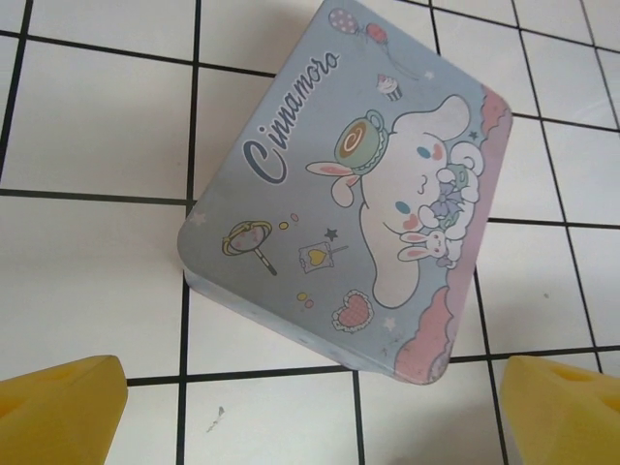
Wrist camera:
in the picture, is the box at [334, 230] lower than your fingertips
no
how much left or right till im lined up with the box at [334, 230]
right: 0.010 m
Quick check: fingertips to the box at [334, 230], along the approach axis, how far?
0.084 m
